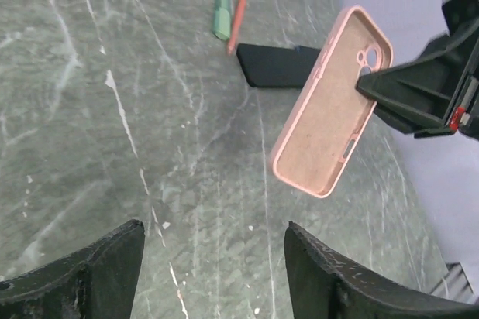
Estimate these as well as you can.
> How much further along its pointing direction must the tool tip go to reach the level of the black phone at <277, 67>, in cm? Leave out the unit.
41
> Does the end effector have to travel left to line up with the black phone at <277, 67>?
No
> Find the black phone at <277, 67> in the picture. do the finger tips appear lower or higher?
Lower
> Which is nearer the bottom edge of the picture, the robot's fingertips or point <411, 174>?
The robot's fingertips
